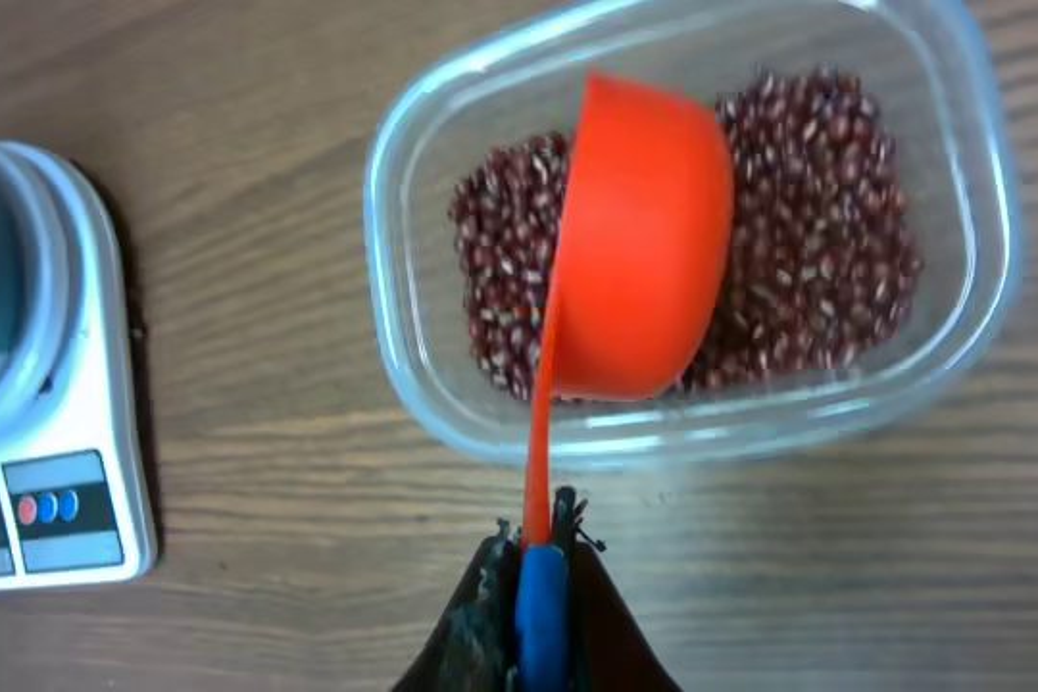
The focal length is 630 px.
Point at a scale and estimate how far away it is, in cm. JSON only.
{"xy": [62, 385], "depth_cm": 28.9}
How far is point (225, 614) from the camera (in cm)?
28.4
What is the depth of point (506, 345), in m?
0.203
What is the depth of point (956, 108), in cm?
13.8
